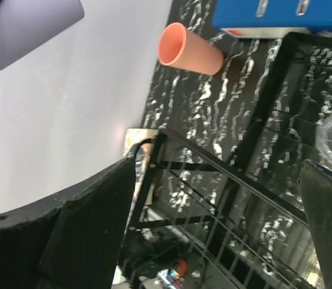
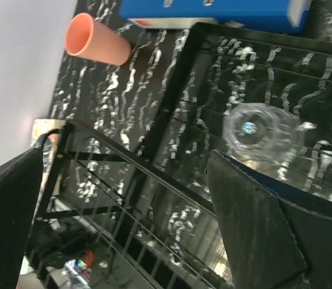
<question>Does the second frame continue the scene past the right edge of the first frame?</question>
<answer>yes</answer>
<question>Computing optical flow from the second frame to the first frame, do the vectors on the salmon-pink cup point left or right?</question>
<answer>right</answer>
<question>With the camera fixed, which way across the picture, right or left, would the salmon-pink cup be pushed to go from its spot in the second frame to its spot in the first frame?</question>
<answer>right</answer>
